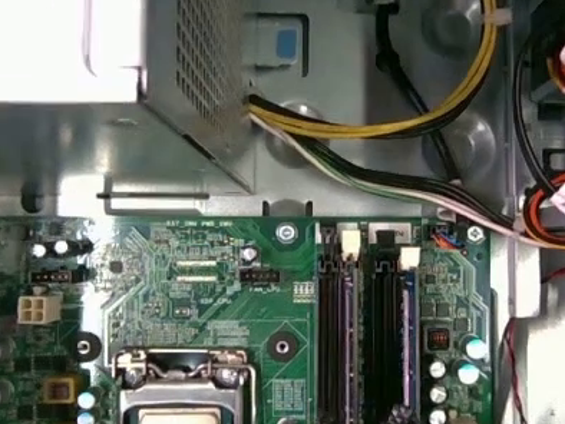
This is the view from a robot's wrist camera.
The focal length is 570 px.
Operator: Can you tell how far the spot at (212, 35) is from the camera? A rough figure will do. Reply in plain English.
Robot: The range from the camera to the spot at (212, 35) is 14 cm.
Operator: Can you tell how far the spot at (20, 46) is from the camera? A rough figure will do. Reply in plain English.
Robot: The range from the camera to the spot at (20, 46) is 8 cm.
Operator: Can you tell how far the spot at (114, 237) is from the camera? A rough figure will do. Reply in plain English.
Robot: The range from the camera to the spot at (114, 237) is 22 cm.
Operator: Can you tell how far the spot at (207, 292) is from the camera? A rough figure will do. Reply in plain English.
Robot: The range from the camera to the spot at (207, 292) is 22 cm.
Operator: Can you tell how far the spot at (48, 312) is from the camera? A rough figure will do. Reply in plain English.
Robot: The range from the camera to the spot at (48, 312) is 21 cm.
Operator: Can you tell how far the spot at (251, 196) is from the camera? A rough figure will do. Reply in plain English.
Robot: The range from the camera to the spot at (251, 196) is 23 cm.
